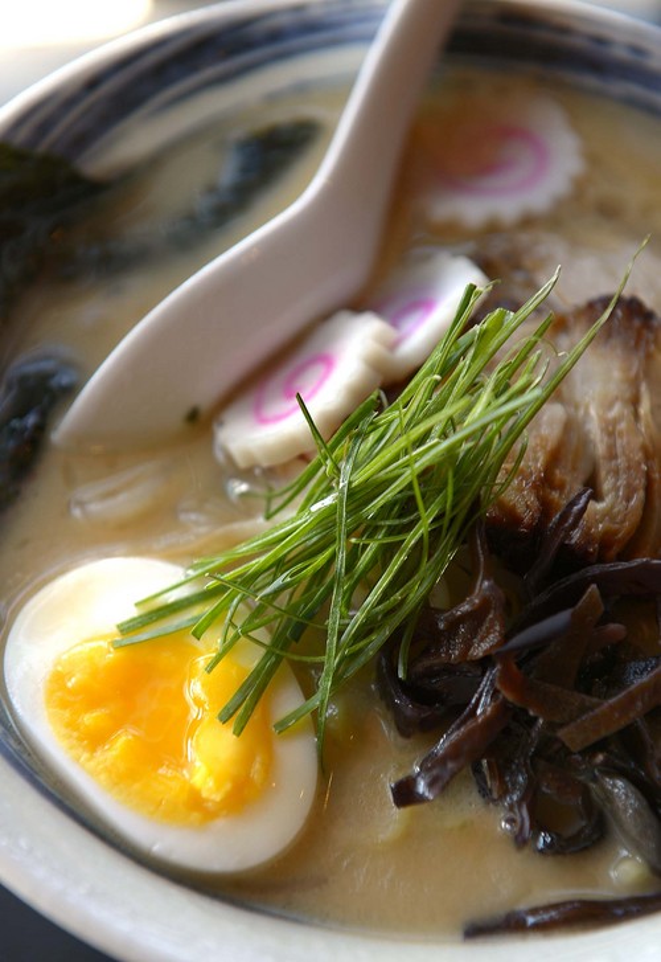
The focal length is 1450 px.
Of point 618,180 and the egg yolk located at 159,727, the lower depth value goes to the egg yolk located at 159,727.
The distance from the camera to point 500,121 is 11.3 in.
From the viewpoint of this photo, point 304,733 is 8.0 in away.
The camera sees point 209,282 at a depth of 9.6 in.
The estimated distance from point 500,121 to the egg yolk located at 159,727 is 5.9 in.
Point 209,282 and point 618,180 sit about 3.4 in from each other.
